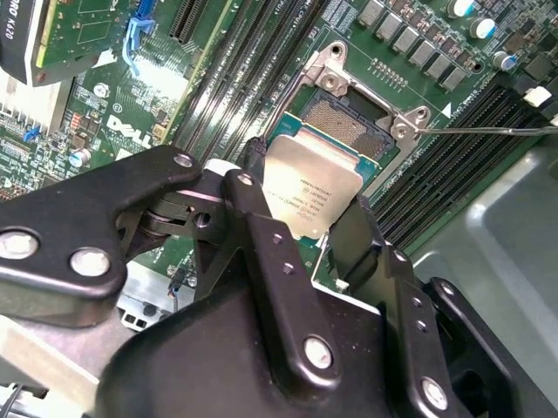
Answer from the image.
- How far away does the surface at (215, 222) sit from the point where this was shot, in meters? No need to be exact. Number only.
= 0.11
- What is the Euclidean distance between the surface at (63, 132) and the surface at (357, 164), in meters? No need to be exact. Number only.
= 0.17
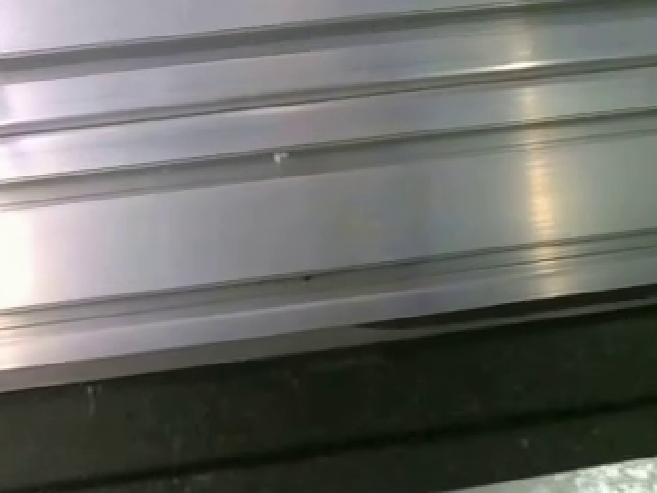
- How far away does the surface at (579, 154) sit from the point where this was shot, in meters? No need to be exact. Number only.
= 0.26
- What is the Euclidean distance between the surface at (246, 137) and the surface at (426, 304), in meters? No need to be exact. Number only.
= 0.08
